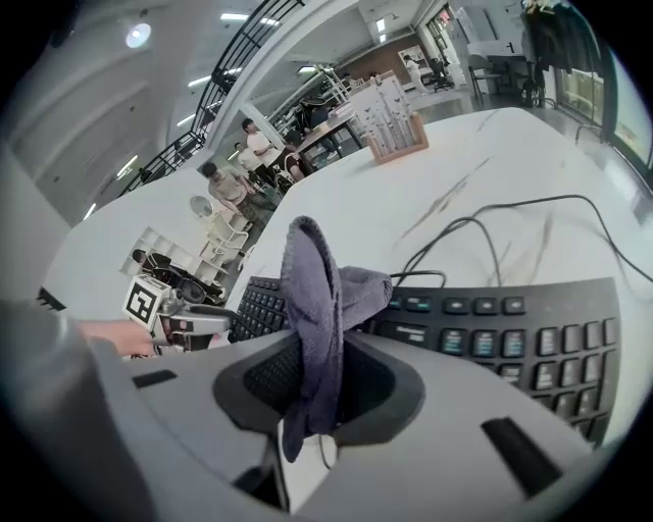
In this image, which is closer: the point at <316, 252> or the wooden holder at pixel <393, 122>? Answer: The point at <316, 252>
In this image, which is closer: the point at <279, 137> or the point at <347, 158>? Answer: The point at <347, 158>
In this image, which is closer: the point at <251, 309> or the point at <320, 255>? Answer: The point at <320, 255>
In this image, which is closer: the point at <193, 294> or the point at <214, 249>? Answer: The point at <193, 294>
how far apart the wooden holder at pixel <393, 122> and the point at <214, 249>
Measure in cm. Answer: Around 370.9cm
